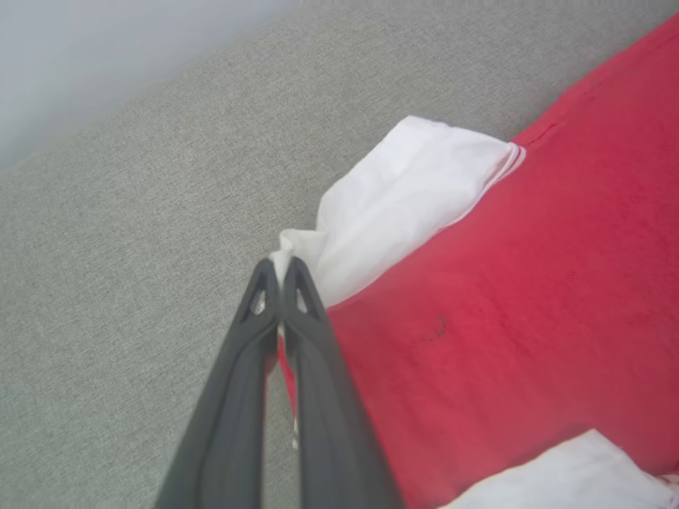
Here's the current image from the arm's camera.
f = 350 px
<question>Let me know the depth of point <405, 278>. In mm, please.</question>
<answer>229</answer>
<question>Looking at this photo, what's the depth of point <221, 112>? In mm, please.</question>
<answer>273</answer>
<question>Depth of point <438, 23> from the viewer? In mm, please.</question>
<answer>299</answer>
<question>is point <590, 102> behind point <535, 313> depth-wise
Write 1 for yes and 0 for no.</question>
<answer>1</answer>
<question>What distance separates point <438, 23> from point <658, 169>? In mm, please.</question>
<answer>199</answer>
